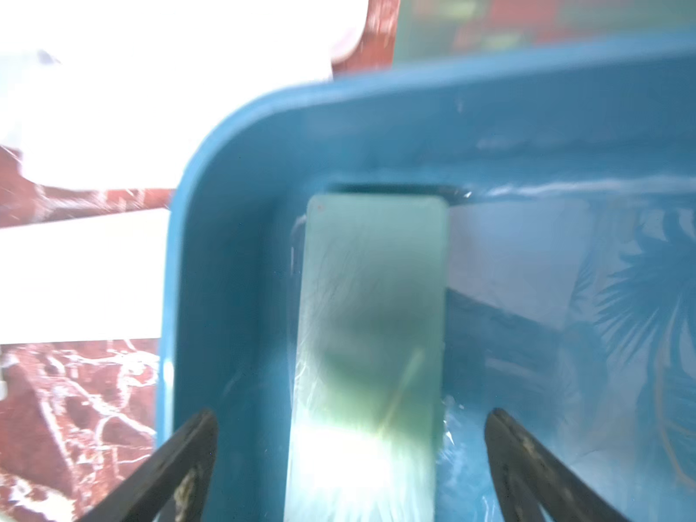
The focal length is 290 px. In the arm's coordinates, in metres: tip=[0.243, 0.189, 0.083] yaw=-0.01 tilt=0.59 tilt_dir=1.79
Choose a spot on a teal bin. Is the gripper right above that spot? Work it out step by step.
Teal bin: at (574, 281)
Where the gripper would land: (363, 385)
Error right in the picture ≈ 0.104 m
Error up in the picture ≈ 0.046 m
Picture right, in the arm's axes = (cos(yaw), sin(yaw)) = (cos(-0.01), sin(-0.01)) = (1.000, -0.010)
Picture up, in the arm's axes = (-sin(yaw), cos(yaw)) = (0.010, 1.000)
Move = error right * picture right + error up * picture up = 0.104 * (1.000, -0.010) + 0.046 * (0.010, 1.000) = (0.104, 0.045) m
Target = tip + move = (0.243, 0.189) + (0.104, 0.045) = (0.347, 0.234) m
Distance to move = sqrt(0.104^2 + 0.045^2) = 0.113 m
Lined up (within 0.02 m)? 0.113 >= 0.02, so no
